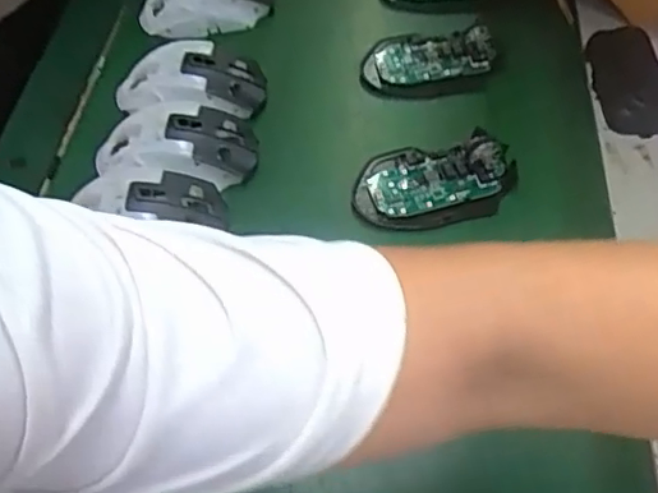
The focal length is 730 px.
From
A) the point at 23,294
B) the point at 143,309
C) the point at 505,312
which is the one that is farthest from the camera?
the point at 505,312

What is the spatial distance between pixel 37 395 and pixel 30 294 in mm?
27

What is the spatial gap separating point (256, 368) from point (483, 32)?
1.450 ft

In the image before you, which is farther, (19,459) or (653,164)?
(653,164)

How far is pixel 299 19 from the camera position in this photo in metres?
0.663

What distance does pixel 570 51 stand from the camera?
0.565 meters

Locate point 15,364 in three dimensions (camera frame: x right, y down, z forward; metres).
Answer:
(-0.082, 0.031, 0.192)

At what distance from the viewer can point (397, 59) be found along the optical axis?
590 millimetres

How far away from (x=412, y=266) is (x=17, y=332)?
13.7cm

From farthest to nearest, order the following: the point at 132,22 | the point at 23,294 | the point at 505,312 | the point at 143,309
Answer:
the point at 132,22 → the point at 505,312 → the point at 143,309 → the point at 23,294

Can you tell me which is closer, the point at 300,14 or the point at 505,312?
the point at 505,312

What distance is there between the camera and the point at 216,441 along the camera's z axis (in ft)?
0.737

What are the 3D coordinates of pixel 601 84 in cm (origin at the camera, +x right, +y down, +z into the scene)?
(21.3, -12.7, 56.8)

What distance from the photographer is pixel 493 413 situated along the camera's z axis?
0.895ft

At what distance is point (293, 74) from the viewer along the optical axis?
0.604 meters

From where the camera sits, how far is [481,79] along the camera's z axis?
0.582 m

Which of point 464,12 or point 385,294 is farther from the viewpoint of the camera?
point 464,12

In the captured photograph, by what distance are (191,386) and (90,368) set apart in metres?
0.030

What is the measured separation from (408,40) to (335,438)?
446 mm

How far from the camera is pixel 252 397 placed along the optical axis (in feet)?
0.726

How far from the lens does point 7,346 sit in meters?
0.192

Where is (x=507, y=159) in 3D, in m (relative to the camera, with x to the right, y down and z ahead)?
(0.130, -0.064, 0.529)

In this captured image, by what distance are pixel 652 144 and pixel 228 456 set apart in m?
0.435
